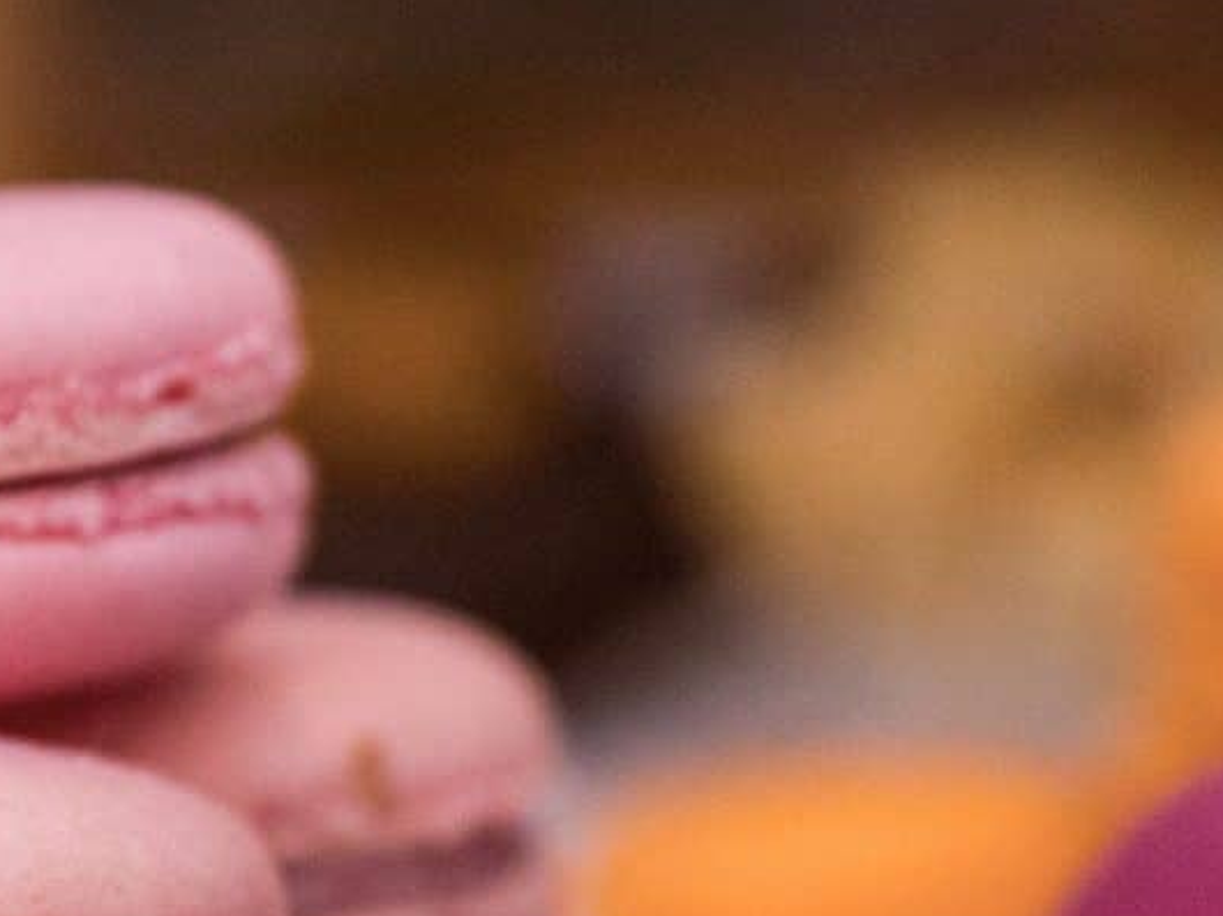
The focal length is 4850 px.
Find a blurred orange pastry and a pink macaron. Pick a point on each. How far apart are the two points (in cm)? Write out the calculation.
Blurred orange pastry: at (843, 857), depth: about 47.5 cm
Pink macaron: at (370, 817), depth: about 29.4 cm
Gap in the image plane: about 3.4 cm
Depth gap = 47.5 - 29.4 = 18.1 cm
Total distance = sqrt(gap in the image plane^2 + depth gap^2) = sqrt(3.4^2 + 18.1^2) = 18.4 cm
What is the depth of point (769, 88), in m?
0.651
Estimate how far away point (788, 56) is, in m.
0.649
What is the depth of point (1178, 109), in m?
0.633
